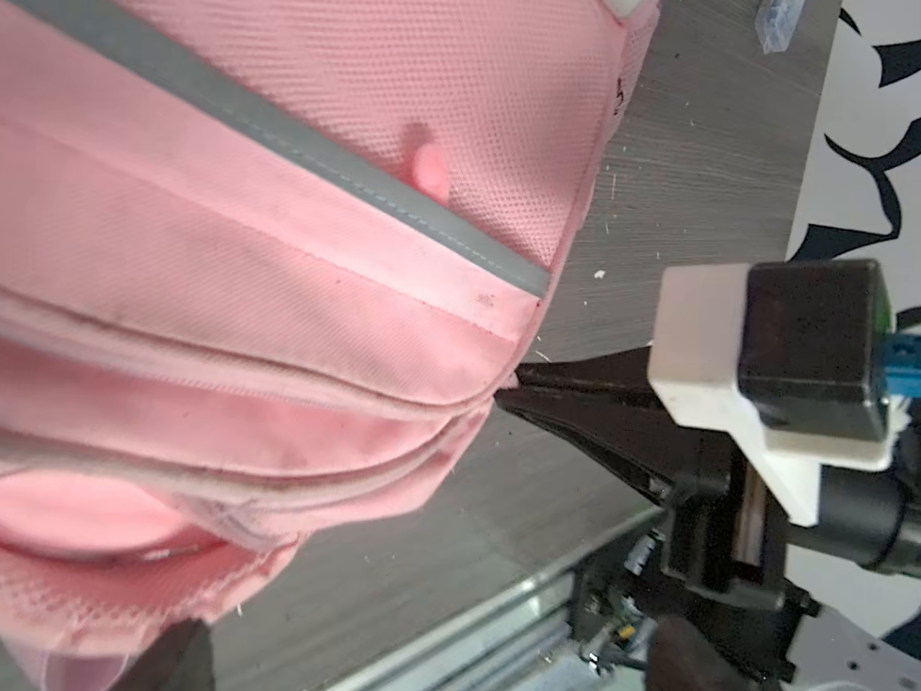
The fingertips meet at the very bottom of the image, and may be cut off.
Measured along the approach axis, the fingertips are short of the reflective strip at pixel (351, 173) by 4 inches.
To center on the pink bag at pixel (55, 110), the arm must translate left.
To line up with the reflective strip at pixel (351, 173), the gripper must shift left.
